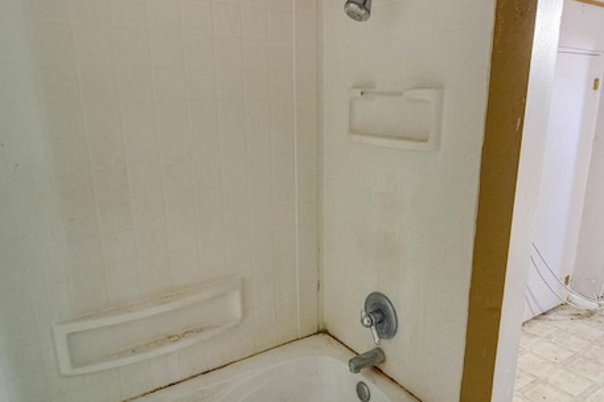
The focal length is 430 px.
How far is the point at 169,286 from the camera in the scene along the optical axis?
56.0 inches

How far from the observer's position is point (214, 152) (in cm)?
143

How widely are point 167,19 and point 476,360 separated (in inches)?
51.6

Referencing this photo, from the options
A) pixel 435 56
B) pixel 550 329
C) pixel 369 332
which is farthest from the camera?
pixel 550 329

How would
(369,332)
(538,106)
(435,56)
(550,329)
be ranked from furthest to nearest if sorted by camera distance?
(550,329)
(369,332)
(435,56)
(538,106)

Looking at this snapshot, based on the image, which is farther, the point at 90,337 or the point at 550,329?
the point at 550,329

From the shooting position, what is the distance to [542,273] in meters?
2.86

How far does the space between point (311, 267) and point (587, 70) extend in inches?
90.2

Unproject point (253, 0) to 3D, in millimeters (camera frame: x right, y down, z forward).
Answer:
(-156, -643, 1424)

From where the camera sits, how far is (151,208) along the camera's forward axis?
4.43ft

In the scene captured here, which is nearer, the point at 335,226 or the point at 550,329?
the point at 335,226

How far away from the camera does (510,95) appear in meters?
0.99

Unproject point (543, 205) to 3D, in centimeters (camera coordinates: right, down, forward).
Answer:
(151, 3, 264)

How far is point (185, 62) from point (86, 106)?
0.31 meters

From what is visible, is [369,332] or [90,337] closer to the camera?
[90,337]

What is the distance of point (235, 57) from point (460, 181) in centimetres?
81

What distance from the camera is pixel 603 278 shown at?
2.98 metres

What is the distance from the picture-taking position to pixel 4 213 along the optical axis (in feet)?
3.77

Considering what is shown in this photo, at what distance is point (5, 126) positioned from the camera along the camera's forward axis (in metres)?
1.12

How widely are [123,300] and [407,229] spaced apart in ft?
3.02

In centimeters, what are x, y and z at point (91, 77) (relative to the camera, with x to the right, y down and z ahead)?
(-57, -34, 121)

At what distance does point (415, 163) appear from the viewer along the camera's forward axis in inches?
49.6

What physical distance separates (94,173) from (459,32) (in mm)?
1060
